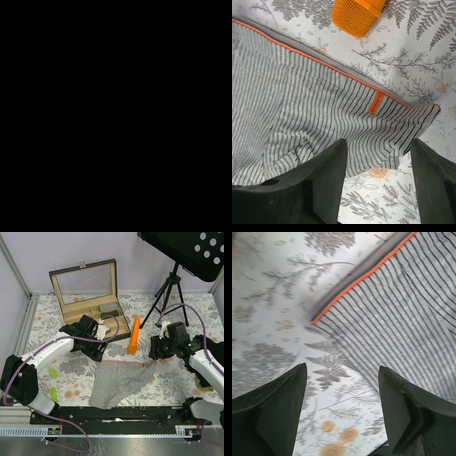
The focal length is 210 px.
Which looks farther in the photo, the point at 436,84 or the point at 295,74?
the point at 295,74

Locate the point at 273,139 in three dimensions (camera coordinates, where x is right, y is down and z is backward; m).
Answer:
(-0.096, 0.038, -0.317)

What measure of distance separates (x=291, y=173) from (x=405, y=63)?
0.19 meters

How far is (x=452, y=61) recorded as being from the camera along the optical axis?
0.705ft

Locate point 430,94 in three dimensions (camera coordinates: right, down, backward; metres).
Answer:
(0.099, -0.020, -0.231)

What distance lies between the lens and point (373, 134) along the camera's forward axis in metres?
0.24

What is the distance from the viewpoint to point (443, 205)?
0.218 feet

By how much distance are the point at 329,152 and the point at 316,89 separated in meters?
0.19

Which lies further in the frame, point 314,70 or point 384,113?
point 314,70

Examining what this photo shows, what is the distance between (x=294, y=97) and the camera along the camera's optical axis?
1.027ft

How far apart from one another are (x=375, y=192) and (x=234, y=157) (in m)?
0.25

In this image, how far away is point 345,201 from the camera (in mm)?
313

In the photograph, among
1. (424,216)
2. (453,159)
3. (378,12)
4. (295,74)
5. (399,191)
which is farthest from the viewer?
(295,74)

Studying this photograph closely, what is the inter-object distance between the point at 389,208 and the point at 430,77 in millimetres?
184

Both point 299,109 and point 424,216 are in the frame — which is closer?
point 424,216

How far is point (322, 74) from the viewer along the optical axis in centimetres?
28.6

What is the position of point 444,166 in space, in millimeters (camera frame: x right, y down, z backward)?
(44, 24, -87)

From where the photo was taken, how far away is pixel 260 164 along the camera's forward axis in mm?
327

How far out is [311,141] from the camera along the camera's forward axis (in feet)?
0.96

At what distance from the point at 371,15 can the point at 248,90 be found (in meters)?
0.23

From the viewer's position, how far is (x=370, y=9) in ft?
0.67

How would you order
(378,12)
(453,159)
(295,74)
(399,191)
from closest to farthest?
(378,12)
(453,159)
(399,191)
(295,74)

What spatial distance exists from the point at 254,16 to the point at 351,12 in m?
0.17
